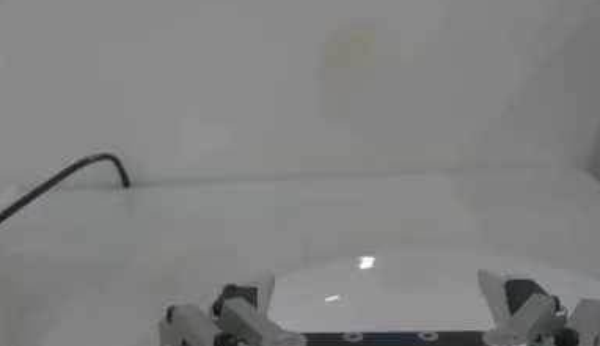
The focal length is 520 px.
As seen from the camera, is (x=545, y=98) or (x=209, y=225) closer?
(x=209, y=225)

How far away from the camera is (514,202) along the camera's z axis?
0.49 metres

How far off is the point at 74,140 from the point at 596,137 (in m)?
0.58

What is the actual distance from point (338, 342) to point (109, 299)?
0.28 m

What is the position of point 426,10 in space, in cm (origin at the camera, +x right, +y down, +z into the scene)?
(13.1, -16.7, 52.2)

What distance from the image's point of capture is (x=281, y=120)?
564mm

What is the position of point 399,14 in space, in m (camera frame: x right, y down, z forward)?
(0.103, -0.162, 0.524)

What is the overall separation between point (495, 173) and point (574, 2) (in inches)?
7.85

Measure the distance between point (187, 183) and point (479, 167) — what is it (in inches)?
12.95

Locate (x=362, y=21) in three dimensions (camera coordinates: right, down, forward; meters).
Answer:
(0.064, -0.155, 0.527)

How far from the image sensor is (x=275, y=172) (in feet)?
1.92

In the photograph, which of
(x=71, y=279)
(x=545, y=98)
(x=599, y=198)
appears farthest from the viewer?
(x=545, y=98)

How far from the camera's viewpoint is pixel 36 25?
1.758ft

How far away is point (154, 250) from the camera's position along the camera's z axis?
1.510 ft

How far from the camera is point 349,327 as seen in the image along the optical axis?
33.3cm

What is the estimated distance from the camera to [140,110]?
56.3cm

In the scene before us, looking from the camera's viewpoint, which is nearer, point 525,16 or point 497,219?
point 497,219

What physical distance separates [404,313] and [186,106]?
0.33m

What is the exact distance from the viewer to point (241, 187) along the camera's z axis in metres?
0.57

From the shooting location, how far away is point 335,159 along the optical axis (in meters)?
0.58

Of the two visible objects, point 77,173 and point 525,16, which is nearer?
point 525,16

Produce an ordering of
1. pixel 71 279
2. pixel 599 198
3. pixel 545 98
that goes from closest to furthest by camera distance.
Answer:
pixel 71 279
pixel 599 198
pixel 545 98

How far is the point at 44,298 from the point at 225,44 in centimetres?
28.1
